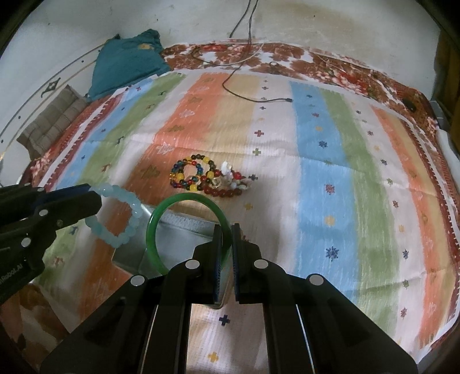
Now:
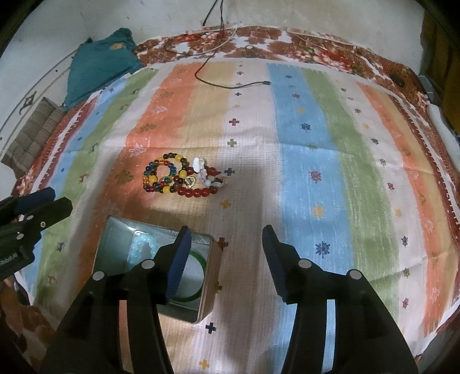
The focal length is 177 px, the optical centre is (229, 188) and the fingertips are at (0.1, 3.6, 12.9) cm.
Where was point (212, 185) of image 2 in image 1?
[238, 188]
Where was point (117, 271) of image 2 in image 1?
[135, 259]
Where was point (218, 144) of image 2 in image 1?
[243, 152]
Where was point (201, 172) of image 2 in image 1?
[228, 175]
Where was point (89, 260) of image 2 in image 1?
[105, 246]
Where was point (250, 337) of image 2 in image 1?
[261, 331]
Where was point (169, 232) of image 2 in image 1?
[193, 227]
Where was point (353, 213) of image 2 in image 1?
[360, 225]
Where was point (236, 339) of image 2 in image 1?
[248, 333]
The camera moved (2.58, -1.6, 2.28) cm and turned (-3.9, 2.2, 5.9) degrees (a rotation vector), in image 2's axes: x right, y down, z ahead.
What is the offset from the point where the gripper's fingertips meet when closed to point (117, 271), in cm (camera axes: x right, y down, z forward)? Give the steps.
Same point in image 1: (135, 259)
Lens distortion: too large to triangulate
Estimated depth ~ 18.6 cm
Right of the camera ~ -15.2 cm
Down from the camera ~ 11.2 cm
From the fingertips = (right, down, depth) - fingertips = (-15.2, 11.2, 18.6) - (0.1, 3.6, 12.9) = (-15.3, 7.6, 5.7) cm
Would closing now pinch that exact spot? no
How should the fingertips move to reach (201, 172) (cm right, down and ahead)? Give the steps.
Same point in image 1: (228, 175)
Lens distortion: small
Without the rotation = (228, 175) rotated by (3.9, -2.2, -5.9) degrees = (219, 163)
Shift in x = 219 - 201 = 18 px
Pixels from centre = 219 - 229 = -10 px
Depth = (focal length * move right - pixels from centre * move ahead) / shift = (177 * 2.58 - (-10) * 2.28) / 18 = (456.66 - (-22.8)) / 18 = 479.46 / 18 = 26.6 cm
Right of the camera = (x - centre x) * depth / focal length = (201 - 229) * 26.6 / 177 = -4.2 cm
Down from the camera = (y - centre y) * depth / focal length = (172 - 188) * 26.6 / 177 = -2.4 cm
From the fingertips = (right, down, depth) - fingertips = (-4.2, -2.4, 26.6) - (0.1, 3.6, 12.9) = (-4.3, -6.0, 13.7) cm
Would closing now pinch that exact spot? no
